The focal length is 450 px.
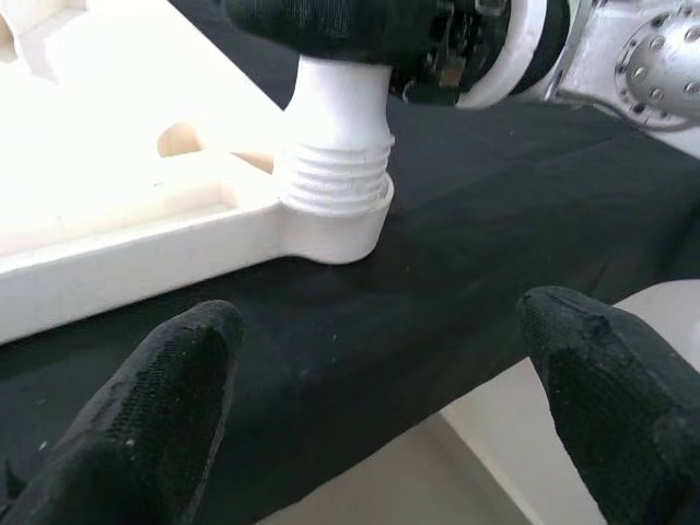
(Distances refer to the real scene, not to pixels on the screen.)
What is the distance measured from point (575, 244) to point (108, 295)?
294 millimetres

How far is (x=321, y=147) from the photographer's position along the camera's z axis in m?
0.198

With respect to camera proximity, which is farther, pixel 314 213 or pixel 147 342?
pixel 314 213

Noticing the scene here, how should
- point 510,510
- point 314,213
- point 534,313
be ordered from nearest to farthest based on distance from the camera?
point 534,313, point 314,213, point 510,510

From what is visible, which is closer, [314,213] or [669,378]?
[669,378]

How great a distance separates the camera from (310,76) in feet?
0.613

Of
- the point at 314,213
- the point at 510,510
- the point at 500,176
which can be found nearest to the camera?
the point at 314,213

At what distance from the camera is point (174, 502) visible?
6.4 cm

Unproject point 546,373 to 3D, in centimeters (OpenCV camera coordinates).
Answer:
(3.7, 2.1, 8.6)

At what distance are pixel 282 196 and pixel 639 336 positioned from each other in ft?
0.571

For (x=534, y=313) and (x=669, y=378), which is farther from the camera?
(x=534, y=313)

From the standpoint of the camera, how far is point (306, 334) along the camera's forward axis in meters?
0.212

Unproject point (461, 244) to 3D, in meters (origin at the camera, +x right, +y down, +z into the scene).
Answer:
(0.066, -0.012, 0.276)

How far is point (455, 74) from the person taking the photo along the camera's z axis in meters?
0.179

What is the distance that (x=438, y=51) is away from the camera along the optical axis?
0.168 metres

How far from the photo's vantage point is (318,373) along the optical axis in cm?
20.3

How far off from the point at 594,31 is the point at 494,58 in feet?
0.204

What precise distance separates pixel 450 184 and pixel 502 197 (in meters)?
0.040

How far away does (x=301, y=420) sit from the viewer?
201 mm

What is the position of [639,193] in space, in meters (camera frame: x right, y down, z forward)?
(0.239, -0.059, 0.368)

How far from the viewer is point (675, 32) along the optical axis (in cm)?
19.1

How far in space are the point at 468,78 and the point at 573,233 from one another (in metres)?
0.181

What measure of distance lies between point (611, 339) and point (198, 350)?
0.228 feet
